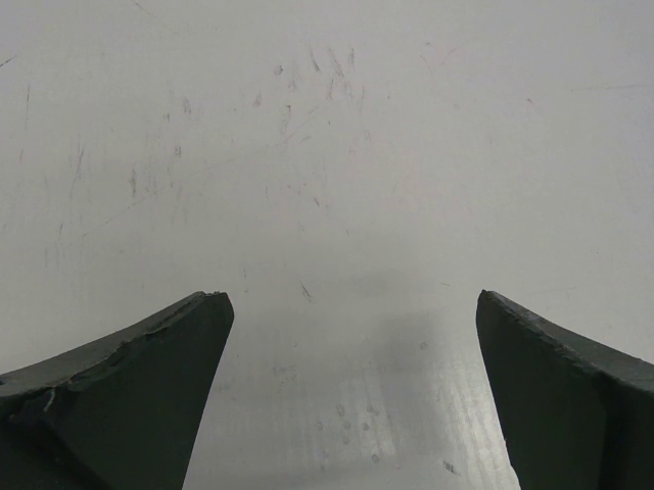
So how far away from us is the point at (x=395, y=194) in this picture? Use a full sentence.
The photo places the point at (x=395, y=194) at a depth of 22.9 cm.
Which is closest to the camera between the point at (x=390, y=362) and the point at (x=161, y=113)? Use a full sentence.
Of the point at (x=390, y=362) and the point at (x=161, y=113), nearest the camera position is the point at (x=390, y=362).
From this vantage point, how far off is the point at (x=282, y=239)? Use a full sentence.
Relative to the camera, the point at (x=282, y=239) sits at a depth of 22.3 cm.
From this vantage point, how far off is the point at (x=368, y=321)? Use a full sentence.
The scene depth at the point at (x=368, y=321) is 20.8 cm.
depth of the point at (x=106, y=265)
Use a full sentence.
The point at (x=106, y=265) sits 22.1 cm from the camera.
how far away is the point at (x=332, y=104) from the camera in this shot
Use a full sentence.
The depth of the point at (x=332, y=104) is 24.9 cm.
